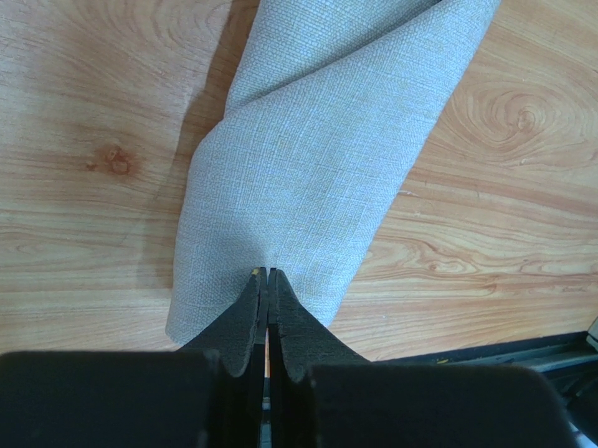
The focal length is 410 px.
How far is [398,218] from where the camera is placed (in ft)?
0.691

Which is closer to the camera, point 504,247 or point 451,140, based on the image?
point 451,140

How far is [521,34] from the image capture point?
0.618 ft

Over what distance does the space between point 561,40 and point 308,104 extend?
14.8 cm

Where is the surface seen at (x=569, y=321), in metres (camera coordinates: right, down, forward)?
(0.249, 0.090, 0.388)

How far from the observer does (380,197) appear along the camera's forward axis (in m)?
0.164

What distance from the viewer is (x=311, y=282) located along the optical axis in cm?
16.8

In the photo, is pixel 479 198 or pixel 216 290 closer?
pixel 216 290

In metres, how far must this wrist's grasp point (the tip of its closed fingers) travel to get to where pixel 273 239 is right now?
0.015

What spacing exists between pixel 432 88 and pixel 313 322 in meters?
0.100

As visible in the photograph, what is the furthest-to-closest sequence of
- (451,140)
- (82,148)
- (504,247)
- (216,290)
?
1. (504,247)
2. (451,140)
3. (216,290)
4. (82,148)

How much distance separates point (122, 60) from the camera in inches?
4.67

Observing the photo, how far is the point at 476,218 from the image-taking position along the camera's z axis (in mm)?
242

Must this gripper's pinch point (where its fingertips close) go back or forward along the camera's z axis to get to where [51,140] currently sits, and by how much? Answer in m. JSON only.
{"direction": "back", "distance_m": 0.029}

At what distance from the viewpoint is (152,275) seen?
0.522 feet

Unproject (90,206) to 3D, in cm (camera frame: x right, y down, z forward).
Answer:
(-7.2, -0.6, 13.5)

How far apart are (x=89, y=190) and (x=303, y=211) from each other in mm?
76

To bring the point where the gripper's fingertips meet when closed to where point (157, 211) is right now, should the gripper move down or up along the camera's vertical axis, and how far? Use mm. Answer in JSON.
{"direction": "up", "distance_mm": 25}

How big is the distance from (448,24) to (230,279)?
0.380 ft

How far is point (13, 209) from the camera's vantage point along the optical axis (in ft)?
0.406

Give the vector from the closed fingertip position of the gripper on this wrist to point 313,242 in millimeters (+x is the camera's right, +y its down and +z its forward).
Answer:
(17, -13, 12)

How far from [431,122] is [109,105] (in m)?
0.114

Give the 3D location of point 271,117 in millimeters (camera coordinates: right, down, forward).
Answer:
(-9, -35, 133)

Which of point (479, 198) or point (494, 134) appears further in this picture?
point (479, 198)

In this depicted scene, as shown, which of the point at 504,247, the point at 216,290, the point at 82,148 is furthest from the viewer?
the point at 504,247

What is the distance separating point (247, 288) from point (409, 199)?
11.7 centimetres

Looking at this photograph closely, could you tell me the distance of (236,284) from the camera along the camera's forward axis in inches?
5.85
